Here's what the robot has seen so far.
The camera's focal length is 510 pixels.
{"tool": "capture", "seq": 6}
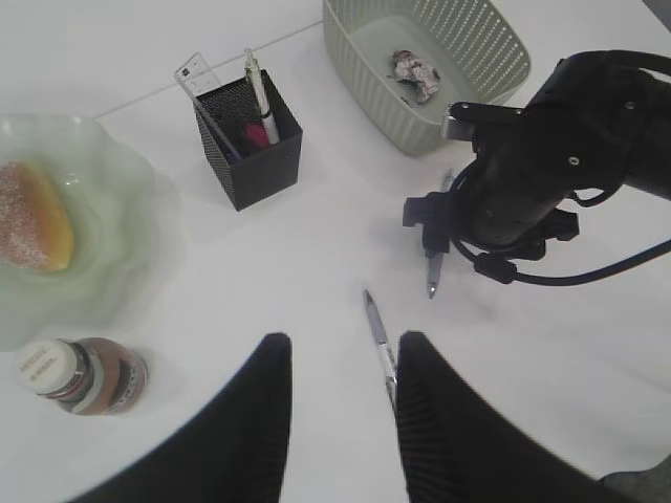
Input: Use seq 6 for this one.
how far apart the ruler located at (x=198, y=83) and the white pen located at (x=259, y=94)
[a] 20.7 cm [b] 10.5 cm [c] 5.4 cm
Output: c
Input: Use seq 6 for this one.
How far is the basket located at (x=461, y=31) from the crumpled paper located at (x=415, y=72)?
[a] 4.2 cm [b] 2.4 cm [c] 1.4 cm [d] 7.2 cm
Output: d
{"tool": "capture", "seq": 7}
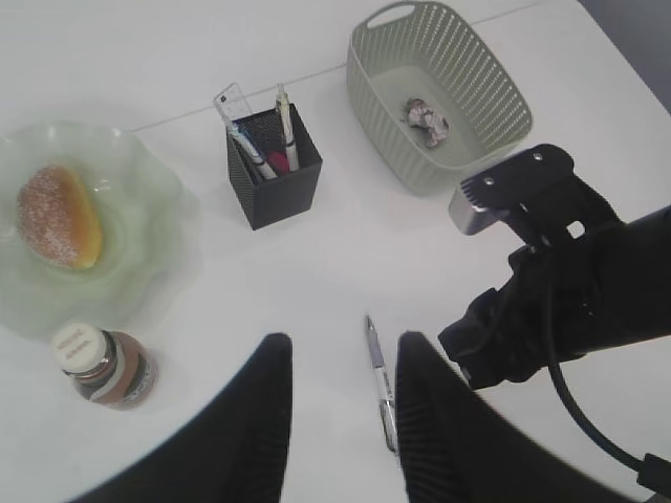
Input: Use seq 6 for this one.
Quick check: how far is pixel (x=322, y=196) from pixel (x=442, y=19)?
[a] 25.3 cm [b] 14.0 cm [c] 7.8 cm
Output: a
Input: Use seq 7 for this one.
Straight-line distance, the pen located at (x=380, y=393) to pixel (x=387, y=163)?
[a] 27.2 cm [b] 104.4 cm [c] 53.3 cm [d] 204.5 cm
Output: a
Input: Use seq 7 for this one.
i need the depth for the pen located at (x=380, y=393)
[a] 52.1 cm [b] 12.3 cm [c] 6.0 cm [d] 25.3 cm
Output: a
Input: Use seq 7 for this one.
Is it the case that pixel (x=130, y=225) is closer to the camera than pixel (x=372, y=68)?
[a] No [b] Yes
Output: b
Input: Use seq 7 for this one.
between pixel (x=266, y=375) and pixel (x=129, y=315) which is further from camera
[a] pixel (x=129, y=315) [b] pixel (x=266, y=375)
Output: a
